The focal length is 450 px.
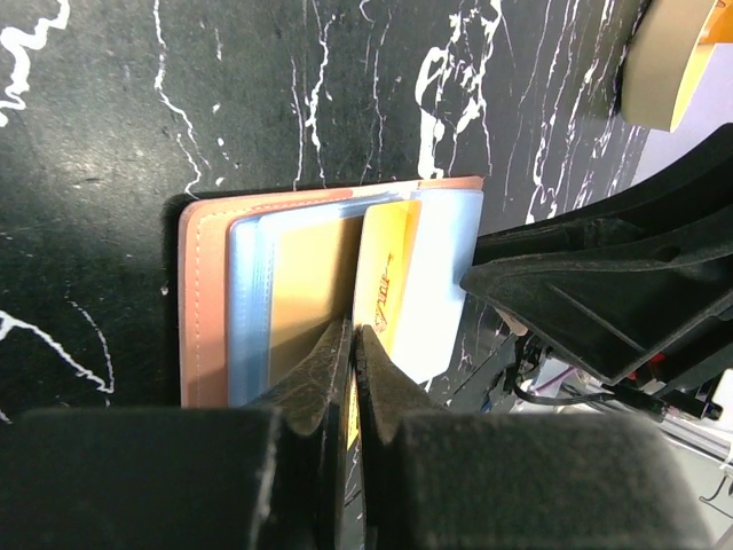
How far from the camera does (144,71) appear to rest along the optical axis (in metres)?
0.09

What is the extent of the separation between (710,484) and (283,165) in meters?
0.89

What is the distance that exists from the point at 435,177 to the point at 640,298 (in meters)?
0.10

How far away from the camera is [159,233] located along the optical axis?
0.10m

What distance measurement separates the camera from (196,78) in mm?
95

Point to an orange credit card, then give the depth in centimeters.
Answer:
(386, 269), 16.8 centimeters

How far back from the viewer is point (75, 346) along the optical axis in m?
0.10

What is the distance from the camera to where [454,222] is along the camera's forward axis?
0.20 metres

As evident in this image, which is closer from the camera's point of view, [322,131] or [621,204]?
[322,131]

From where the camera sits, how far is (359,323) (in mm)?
160

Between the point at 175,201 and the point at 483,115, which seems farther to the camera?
the point at 483,115

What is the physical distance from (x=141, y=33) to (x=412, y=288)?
0.439 feet

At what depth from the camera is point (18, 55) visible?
71 millimetres

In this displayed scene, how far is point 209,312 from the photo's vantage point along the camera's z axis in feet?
0.38

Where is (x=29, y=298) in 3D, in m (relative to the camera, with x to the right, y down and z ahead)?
(-0.063, 0.004, 0.085)

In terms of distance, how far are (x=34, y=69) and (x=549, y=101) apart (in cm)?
25.4

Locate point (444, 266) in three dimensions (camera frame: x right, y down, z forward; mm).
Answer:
(39, -5, 203)

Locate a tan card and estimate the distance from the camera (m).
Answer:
[307,292], 0.143 m

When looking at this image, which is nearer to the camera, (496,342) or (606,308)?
(606,308)
